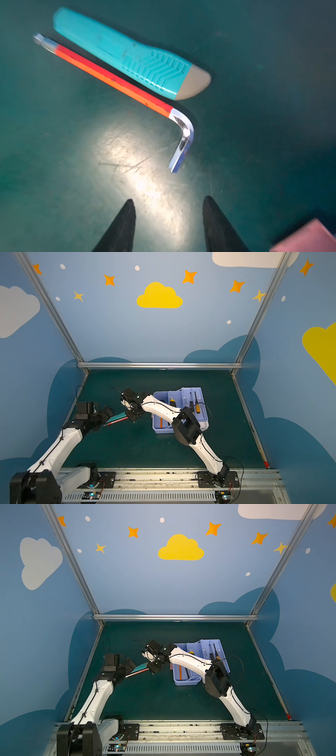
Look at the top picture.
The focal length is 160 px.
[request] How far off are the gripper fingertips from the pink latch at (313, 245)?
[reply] The separation between the fingertips and the pink latch at (313, 245) measures 5.5 inches.
